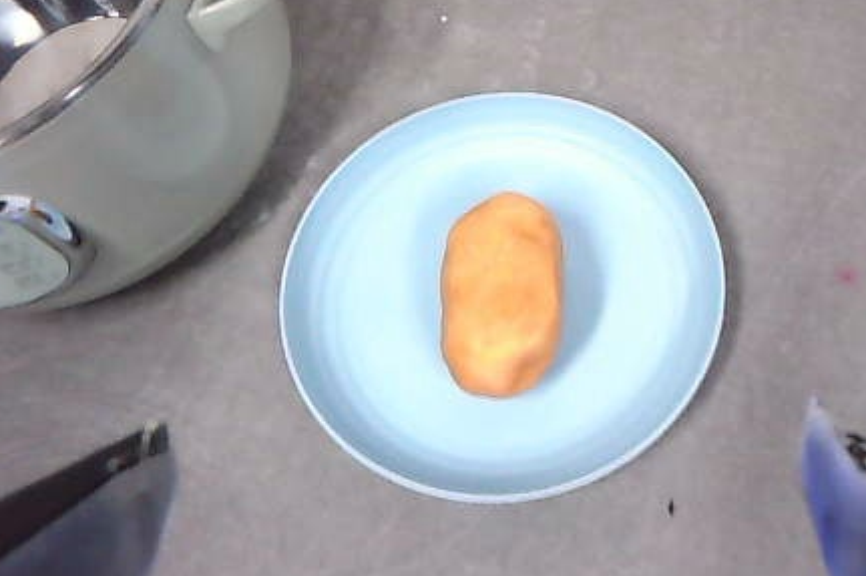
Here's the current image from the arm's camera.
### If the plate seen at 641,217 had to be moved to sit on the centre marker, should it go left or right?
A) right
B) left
B)

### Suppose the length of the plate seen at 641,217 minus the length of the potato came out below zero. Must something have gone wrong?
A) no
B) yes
B)

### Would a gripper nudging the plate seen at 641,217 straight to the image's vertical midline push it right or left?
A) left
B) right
A)

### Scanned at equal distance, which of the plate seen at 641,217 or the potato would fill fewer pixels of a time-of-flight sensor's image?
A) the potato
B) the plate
A)

